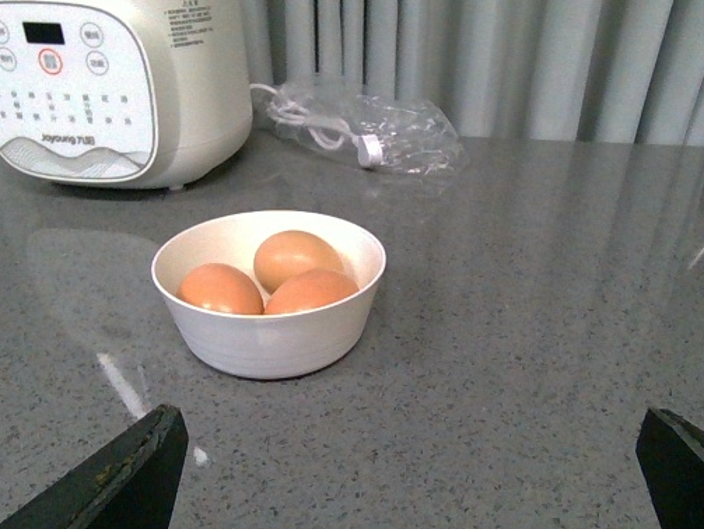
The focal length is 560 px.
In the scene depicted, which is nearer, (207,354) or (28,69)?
(207,354)

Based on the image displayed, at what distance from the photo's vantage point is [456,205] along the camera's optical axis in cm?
48.7

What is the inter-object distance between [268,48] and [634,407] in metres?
0.57

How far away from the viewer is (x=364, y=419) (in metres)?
0.25

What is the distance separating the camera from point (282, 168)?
0.56 metres

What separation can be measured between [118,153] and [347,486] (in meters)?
0.34

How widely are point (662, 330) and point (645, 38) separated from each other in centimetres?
45.6

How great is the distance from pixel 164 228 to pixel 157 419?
1.180 feet

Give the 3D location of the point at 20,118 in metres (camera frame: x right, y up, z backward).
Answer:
(-0.259, 0.114, -0.441)

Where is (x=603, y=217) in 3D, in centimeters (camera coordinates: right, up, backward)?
(21.3, 3.9, -47.1)

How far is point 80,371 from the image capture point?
0.28m

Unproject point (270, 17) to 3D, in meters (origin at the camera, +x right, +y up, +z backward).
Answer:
(-0.095, 0.288, -0.667)

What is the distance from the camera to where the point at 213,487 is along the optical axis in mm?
213

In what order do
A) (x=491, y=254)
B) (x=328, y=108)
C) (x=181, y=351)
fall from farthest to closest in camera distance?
1. (x=328, y=108)
2. (x=491, y=254)
3. (x=181, y=351)

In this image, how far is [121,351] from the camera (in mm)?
290

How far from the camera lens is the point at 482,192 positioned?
1.693 ft

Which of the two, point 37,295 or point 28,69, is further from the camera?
point 28,69

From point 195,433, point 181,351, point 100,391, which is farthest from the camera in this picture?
point 181,351

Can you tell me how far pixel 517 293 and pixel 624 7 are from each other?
46.6cm

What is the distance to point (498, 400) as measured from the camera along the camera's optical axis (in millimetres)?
261

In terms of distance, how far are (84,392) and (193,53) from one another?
29.1 cm

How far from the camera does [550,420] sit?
0.817 ft
